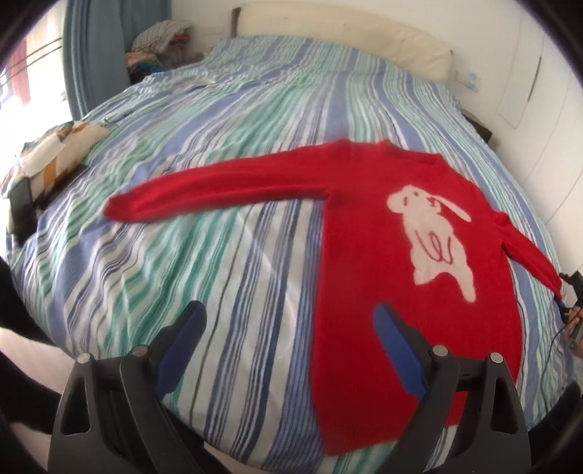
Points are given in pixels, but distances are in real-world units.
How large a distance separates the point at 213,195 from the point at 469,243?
38.8cm

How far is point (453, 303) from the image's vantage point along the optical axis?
0.209 metres

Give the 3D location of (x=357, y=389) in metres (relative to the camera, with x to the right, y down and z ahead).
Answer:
(0.061, 0.130, 0.159)

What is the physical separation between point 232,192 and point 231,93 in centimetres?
49.0

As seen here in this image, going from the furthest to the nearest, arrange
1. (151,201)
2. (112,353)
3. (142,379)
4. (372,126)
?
1. (372,126)
2. (151,201)
3. (112,353)
4. (142,379)

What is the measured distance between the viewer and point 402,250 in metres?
0.255

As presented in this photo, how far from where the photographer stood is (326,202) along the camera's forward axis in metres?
0.291

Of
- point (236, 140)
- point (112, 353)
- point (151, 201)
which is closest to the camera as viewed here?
point (112, 353)

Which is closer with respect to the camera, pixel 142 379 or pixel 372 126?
pixel 142 379

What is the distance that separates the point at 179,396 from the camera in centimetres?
14.0

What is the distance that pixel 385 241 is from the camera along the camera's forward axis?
10.28 inches

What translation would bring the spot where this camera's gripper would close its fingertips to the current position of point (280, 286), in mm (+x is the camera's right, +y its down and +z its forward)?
(-7, 10, 87)

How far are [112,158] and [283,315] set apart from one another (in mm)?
453

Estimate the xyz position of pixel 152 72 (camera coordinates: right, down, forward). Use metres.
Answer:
(-1.131, -1.410, 1.214)

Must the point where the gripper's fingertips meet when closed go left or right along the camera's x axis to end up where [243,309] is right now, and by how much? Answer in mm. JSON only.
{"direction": "left", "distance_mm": 41}

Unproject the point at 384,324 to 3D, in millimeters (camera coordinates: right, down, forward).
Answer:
(47, 40, 96)

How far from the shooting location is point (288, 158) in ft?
1.129

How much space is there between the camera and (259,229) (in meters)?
0.256

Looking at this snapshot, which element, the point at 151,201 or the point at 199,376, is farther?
the point at 151,201

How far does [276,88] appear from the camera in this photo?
2.011 feet

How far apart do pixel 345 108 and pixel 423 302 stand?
0.558 meters

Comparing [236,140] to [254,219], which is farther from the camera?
[236,140]

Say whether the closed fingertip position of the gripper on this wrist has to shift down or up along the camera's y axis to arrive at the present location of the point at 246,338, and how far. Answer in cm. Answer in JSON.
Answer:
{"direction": "down", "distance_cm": 5.1}

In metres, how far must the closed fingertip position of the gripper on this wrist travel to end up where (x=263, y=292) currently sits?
0.085

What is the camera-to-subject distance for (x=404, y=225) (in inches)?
11.03

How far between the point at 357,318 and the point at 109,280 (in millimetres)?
264

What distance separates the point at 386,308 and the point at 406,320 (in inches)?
5.27
